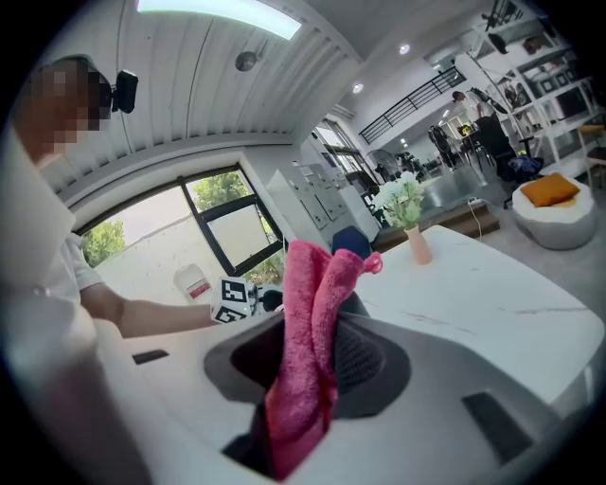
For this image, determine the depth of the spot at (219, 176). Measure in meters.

1.90m

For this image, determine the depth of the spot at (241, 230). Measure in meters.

1.92m

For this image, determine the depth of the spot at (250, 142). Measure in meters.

1.97m

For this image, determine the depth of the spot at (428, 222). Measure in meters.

1.78m

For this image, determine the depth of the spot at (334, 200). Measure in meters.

2.07m

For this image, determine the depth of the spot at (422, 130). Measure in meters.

3.54m

